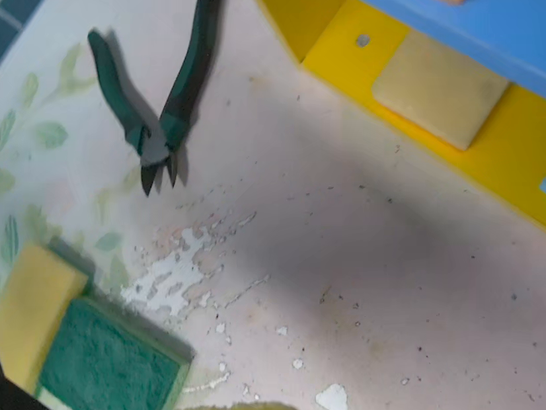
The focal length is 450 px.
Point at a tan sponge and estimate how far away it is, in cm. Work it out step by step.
Location: (434, 88)
Endpoints: (388, 60), (487, 117)
Span in pixels = sqrt((487 - 388)^2 + (117 - 60)^2) = 114 px
Physical span: about 6.8 cm
Depth = focal length * physical span / span in pixels = 450 * 6.8 / 114 = 26.8 cm
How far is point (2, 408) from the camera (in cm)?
12.9
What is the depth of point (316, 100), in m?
0.34
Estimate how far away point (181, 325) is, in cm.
34.0
